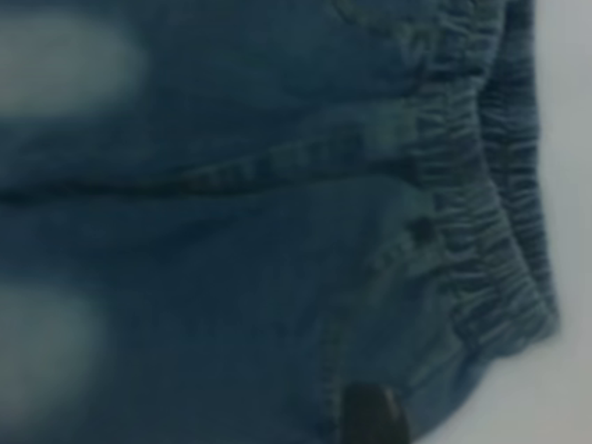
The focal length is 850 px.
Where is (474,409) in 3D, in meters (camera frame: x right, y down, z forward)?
(0.090, 0.096, 0.438)

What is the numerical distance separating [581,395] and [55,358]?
0.286 m

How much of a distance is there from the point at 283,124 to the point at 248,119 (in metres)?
0.025

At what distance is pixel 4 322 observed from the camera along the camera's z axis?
1.665 feet

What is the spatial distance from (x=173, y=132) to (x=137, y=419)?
0.184 metres

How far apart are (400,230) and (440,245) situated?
0.91 inches

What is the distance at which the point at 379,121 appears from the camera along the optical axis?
1.632 feet

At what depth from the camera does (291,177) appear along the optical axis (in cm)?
50.1

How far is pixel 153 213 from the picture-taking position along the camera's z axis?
0.512m

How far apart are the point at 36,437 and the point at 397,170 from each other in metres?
0.253

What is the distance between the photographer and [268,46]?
56.9cm

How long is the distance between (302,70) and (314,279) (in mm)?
152

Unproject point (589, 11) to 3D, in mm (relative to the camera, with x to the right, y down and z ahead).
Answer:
(177, -127, 523)

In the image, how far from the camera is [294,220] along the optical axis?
0.486 meters

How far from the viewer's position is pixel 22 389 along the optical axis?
486 millimetres

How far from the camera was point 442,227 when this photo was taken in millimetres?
462

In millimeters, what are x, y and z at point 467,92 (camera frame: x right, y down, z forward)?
(99, -75, 494)

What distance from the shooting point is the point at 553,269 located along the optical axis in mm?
458
